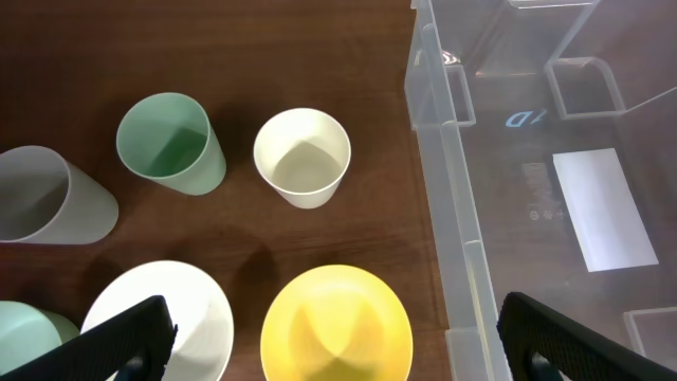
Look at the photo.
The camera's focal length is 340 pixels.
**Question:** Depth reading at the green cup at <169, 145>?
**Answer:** Approximately 13.3 in.

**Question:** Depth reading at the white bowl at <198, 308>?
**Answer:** Approximately 12.1 in.

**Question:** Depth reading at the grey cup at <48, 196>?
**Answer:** Approximately 12.3 in.

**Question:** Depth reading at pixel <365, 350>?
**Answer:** Approximately 12.0 in.

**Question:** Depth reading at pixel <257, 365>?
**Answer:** Approximately 12.0 in.

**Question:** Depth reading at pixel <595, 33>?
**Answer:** Approximately 14.1 in.

